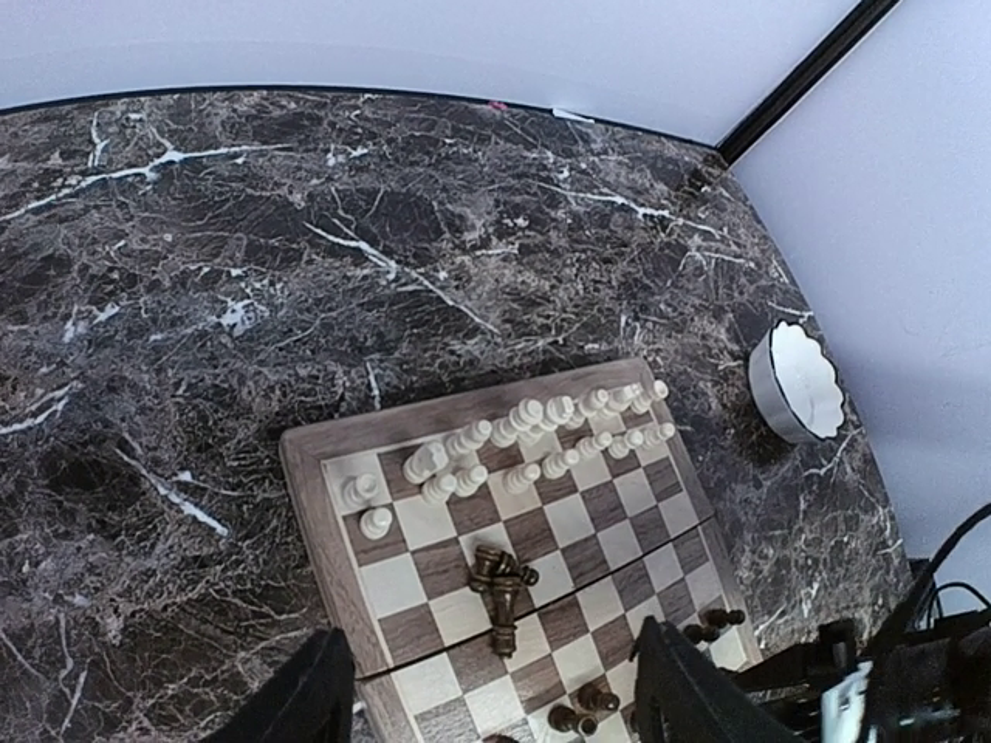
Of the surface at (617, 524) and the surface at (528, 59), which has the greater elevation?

The surface at (528, 59).

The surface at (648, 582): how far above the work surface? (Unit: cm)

2.6 cm.

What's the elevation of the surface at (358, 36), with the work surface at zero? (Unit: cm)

4.5 cm.

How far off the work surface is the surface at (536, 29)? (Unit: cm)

8.9 cm.

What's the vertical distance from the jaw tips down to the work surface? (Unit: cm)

22.0 cm.

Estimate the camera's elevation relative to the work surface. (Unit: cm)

31.7 cm.

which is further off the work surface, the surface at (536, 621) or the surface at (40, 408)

The surface at (536, 621).

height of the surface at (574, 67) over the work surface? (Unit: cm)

5.1 cm.

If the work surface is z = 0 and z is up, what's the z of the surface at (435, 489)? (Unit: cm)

4.2 cm.

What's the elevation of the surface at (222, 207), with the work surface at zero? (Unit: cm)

0.0 cm.

